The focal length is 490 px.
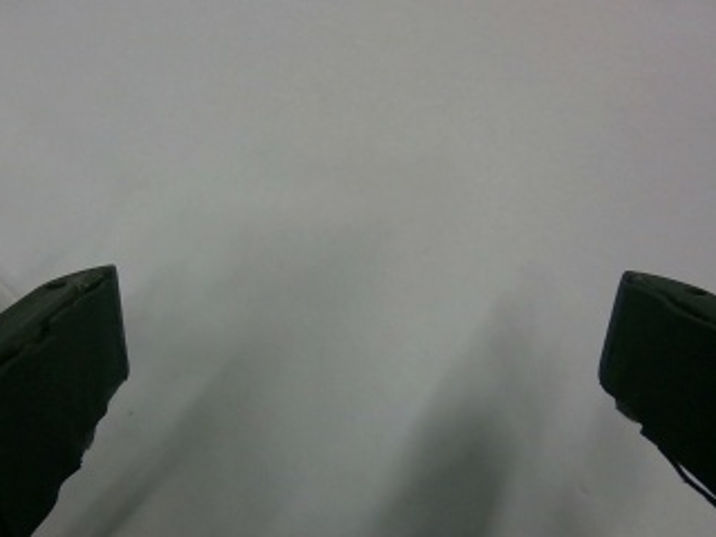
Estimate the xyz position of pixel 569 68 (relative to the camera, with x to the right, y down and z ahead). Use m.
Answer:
(0.083, -0.080, 0.199)

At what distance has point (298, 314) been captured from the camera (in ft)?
0.425

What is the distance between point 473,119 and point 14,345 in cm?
15.8

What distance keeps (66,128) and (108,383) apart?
10.8 centimetres

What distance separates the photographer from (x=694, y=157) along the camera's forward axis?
0.598ft

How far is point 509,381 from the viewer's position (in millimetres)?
129

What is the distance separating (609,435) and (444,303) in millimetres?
52

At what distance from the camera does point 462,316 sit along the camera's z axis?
0.137 meters

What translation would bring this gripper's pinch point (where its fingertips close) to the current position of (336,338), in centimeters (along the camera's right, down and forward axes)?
(-0.6, 1.1, 1.4)

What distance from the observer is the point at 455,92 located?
0.600ft

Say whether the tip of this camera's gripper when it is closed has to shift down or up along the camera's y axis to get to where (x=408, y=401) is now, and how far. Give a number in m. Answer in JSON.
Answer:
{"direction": "down", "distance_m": 0.026}

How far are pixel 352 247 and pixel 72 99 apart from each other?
11.0 centimetres

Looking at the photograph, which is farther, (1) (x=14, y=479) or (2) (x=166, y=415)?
(2) (x=166, y=415)

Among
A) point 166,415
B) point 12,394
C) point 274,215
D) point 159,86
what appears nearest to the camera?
point 12,394

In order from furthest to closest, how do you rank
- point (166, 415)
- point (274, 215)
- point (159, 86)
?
point (159, 86)
point (274, 215)
point (166, 415)

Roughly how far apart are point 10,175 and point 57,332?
3.98 inches

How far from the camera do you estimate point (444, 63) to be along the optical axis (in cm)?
19.1

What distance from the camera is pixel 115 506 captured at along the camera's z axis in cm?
10.0

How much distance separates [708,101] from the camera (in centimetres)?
20.0

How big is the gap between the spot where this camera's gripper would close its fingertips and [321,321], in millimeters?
20

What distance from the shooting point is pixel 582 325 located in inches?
5.55

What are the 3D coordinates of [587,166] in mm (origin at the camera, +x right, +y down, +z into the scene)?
(78, -35, 173)

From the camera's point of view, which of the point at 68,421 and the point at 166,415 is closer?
the point at 68,421

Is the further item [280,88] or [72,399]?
[280,88]

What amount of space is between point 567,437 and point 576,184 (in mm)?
85

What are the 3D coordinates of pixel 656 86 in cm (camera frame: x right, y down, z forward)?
(11.7, -7.2, 20.1)

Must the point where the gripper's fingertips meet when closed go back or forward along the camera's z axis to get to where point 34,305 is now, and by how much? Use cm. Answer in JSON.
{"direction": "back", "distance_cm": 4.3}
